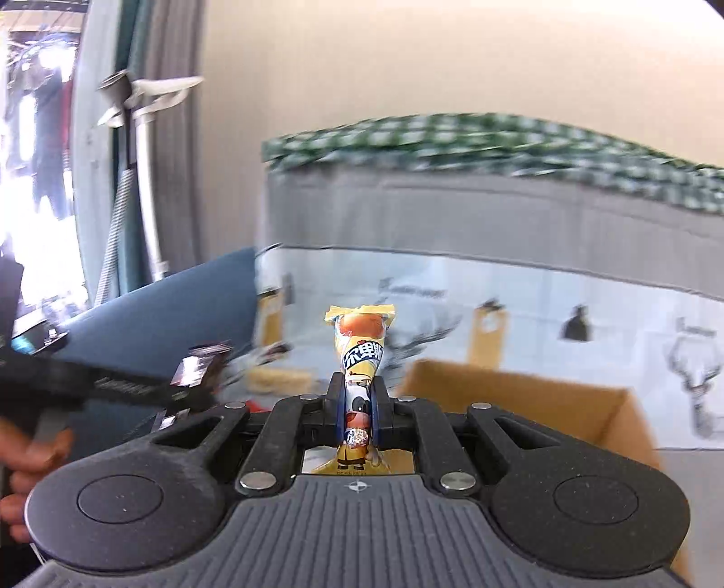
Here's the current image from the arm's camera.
**Question:** Which one is more distant from the lens: the yellow snack packet at (x=362, y=344) or the cardboard box at (x=534, y=398)?
[a] the yellow snack packet
[b] the cardboard box
**Answer:** b

**Question:** In this picture, how far from the camera is the brown packet at (x=199, y=367)?
[a] 148 millimetres
[b] 246 millimetres
[c] 407 millimetres
[d] 89 millimetres
**Answer:** b

**Question:** Is the point at (x=67, y=294) further away from the camera than the point at (x=321, y=350)?
[a] No
[b] Yes
**Answer:** b

